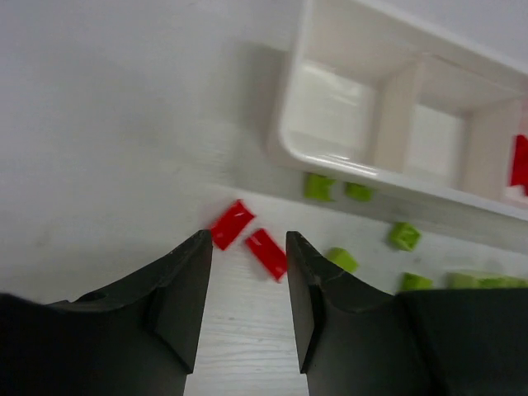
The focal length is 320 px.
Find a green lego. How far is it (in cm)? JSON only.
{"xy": [404, 235], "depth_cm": 23.7}
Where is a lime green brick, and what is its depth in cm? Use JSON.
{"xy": [336, 255], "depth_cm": 22.1}
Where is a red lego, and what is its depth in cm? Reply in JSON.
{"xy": [270, 255], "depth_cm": 20.7}
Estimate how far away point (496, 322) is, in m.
0.033
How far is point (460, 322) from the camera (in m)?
0.032
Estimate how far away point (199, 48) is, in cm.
20.8
